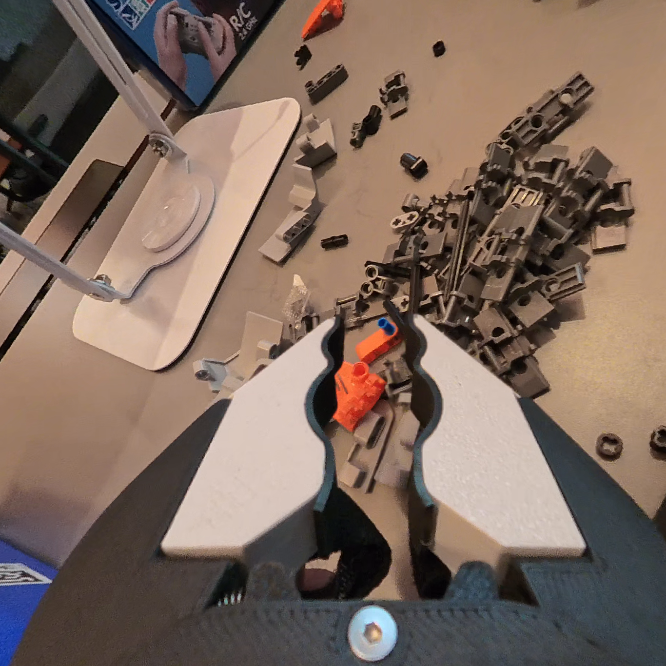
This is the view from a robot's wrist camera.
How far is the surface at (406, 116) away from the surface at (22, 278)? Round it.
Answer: 46 cm
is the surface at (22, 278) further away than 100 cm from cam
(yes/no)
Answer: no
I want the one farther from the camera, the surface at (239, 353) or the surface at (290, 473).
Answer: the surface at (239, 353)
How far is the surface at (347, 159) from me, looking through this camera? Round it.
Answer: 26 cm
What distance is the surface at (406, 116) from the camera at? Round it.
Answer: 24 cm
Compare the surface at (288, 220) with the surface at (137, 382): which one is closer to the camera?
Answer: the surface at (288, 220)
